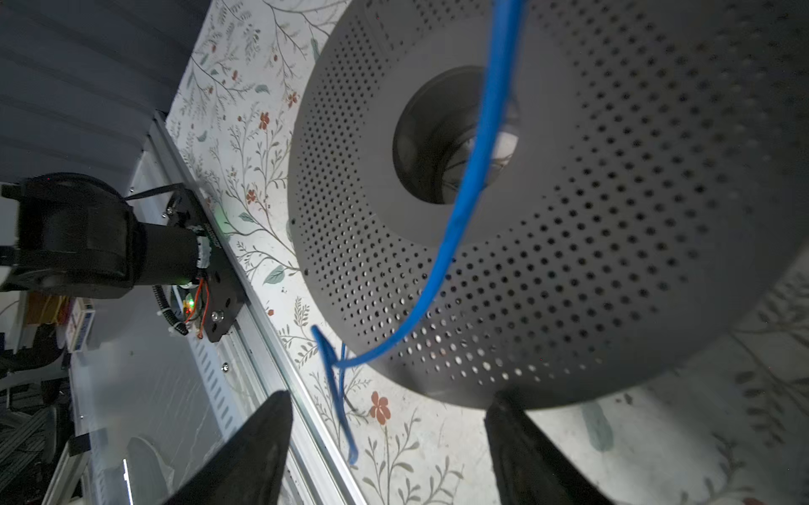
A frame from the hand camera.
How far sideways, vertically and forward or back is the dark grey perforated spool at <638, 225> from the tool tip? 7.4 centimetres right / 5.6 centimetres up / 1.4 centimetres forward.
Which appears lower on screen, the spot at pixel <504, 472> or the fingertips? The spot at pixel <504, 472>.
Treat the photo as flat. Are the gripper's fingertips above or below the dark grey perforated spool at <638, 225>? Below.
